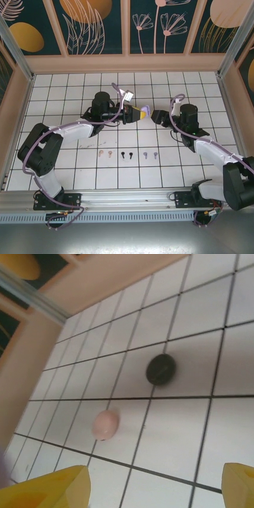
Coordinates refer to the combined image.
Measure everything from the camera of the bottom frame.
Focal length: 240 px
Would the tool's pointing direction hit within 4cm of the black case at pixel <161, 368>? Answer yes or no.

No

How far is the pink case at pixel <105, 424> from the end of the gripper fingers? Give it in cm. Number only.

28.1

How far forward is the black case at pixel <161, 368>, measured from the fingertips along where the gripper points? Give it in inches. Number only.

9.5

